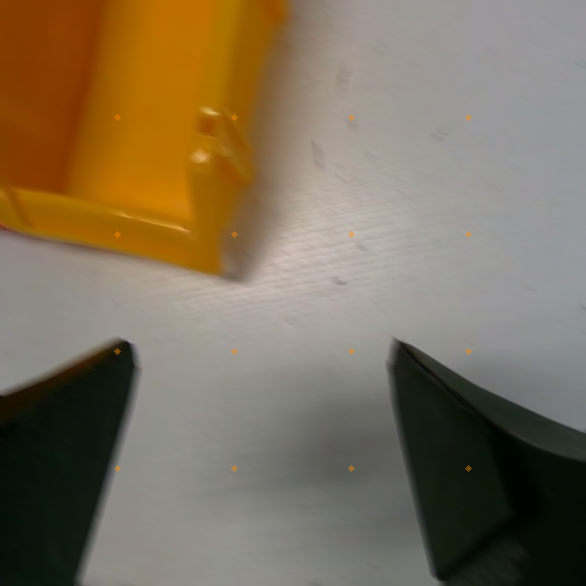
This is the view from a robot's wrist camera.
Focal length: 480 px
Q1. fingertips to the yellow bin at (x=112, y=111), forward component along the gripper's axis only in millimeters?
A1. ~172mm

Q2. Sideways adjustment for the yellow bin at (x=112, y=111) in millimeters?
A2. Left 92mm

